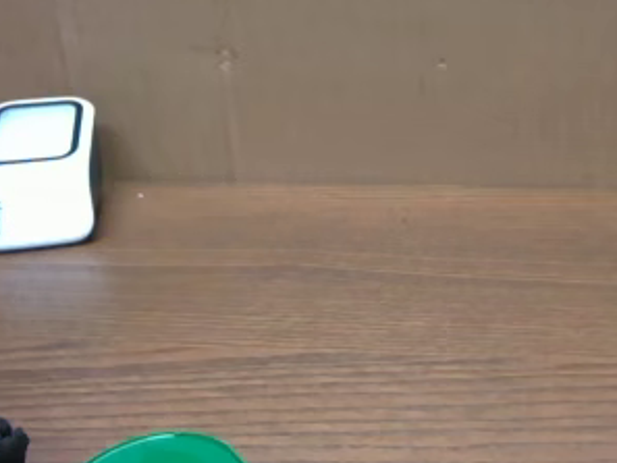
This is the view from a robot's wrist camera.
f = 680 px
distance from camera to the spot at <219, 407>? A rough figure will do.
Its depth is about 15 in.
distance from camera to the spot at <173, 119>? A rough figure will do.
Its depth is about 25 in.
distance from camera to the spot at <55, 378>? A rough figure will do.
Its depth is about 16 in.
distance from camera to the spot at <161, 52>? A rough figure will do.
Its depth is about 24 in.
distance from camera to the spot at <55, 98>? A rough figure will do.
Its depth is about 24 in.
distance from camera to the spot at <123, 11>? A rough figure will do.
Its depth is about 23 in.
